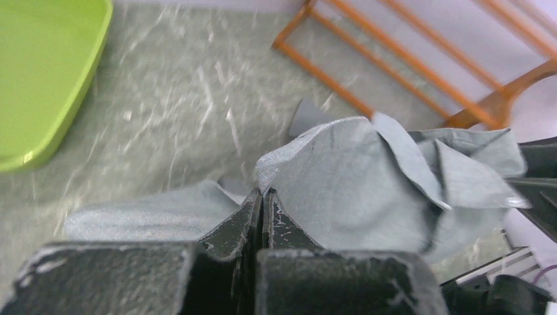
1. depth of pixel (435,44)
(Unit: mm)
650mm.
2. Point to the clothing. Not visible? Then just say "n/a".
(355,178)
